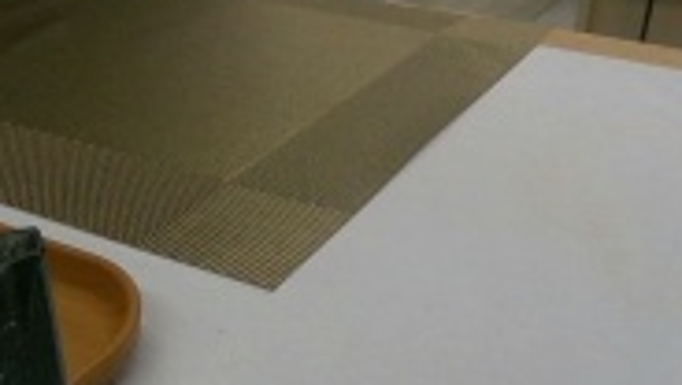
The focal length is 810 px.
<question>Which object, pixel 620,227 or pixel 491,75, has more distance to the camera?</question>
<answer>Pixel 491,75</answer>
<question>i need the depth for pixel 124,338</question>
<answer>20.1 centimetres</answer>
<question>Tell me how much more distant pixel 424,209 is than pixel 431,346.</question>
<answer>6.8 centimetres</answer>
